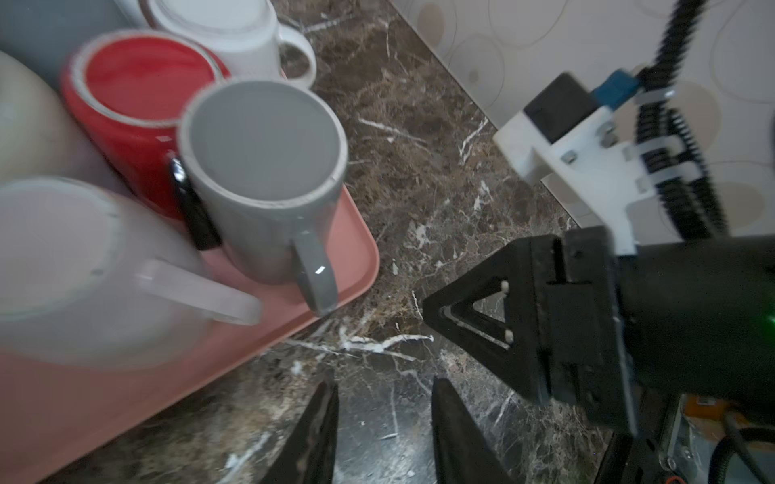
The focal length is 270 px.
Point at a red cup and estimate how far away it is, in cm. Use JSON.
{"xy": [133, 76], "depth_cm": 15.1}
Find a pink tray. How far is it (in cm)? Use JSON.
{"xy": [65, 409], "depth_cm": 15.6}
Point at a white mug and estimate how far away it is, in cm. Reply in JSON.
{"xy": [235, 27], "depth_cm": 19.1}
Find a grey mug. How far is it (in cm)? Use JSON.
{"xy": [262, 142], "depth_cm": 14.4}
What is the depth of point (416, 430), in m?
0.21
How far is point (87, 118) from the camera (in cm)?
13.9
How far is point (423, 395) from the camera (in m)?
0.23
